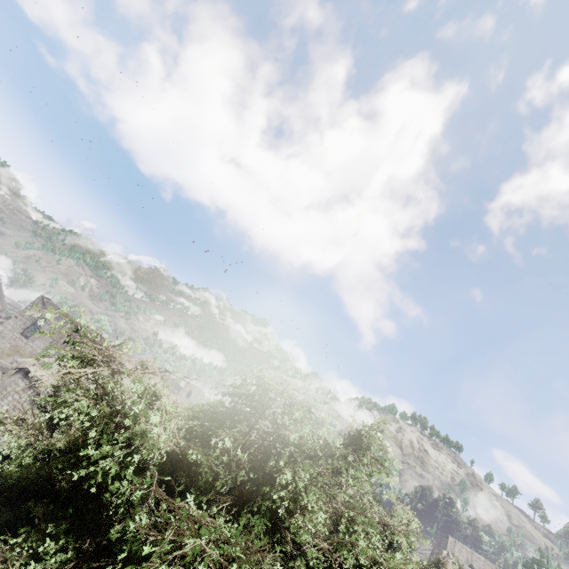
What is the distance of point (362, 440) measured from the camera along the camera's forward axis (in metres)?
4.68

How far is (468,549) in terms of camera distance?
1464 inches

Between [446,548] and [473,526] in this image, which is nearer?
[446,548]

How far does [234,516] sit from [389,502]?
94.3 metres

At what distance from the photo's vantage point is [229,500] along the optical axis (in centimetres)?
436

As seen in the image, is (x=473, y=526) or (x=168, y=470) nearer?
(x=168, y=470)

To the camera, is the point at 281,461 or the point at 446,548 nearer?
the point at 281,461

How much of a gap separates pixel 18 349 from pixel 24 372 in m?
18.4

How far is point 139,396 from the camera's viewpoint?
6.45m

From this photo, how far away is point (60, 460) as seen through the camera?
640cm

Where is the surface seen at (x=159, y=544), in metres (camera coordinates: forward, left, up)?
(3.31, 1.45, -3.02)

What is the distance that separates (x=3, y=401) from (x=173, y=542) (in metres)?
17.4

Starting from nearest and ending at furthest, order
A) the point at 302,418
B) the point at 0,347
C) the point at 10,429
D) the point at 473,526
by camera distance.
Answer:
the point at 302,418 → the point at 10,429 → the point at 0,347 → the point at 473,526

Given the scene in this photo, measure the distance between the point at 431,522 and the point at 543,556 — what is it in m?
46.8

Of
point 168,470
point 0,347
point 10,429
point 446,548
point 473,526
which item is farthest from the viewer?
point 473,526

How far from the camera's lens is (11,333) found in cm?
2973

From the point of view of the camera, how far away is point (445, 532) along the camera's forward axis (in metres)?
63.9

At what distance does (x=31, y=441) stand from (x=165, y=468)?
15.3 ft

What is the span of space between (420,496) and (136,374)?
92.4m

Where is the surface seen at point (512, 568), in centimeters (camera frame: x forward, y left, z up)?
(6531, -5235, -6521)

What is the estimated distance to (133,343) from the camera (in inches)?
169

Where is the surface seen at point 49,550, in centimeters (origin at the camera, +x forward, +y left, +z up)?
(398, 329, -372)
